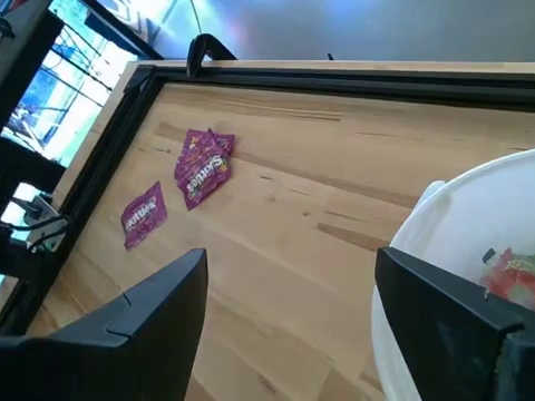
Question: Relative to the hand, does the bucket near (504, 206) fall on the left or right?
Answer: Right

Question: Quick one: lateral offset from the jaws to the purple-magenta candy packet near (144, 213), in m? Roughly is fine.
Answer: 0.18 meters to the left

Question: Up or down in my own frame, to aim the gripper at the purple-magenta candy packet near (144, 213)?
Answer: Down

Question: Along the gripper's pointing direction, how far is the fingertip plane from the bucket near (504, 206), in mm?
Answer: 63 millimeters

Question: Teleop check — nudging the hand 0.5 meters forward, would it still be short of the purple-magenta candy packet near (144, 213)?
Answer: No

